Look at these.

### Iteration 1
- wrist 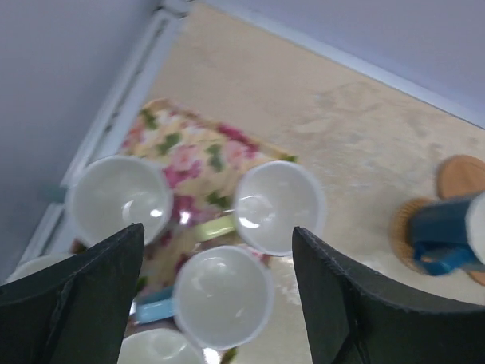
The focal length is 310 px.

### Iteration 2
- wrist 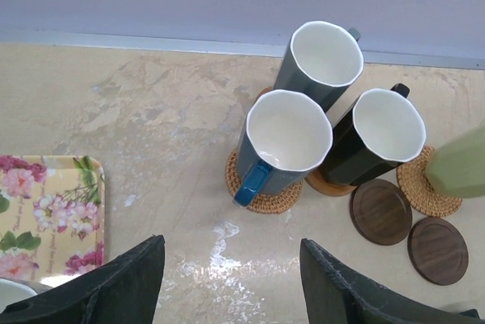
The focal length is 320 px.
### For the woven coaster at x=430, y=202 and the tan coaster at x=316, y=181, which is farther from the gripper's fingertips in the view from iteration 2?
The woven coaster.

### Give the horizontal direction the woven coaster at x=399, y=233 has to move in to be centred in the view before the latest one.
Left.

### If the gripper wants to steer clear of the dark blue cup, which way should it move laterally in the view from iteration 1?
Left.

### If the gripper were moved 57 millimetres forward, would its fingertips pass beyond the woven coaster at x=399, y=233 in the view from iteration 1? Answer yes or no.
No.

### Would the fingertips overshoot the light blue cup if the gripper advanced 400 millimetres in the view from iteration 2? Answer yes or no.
Yes.

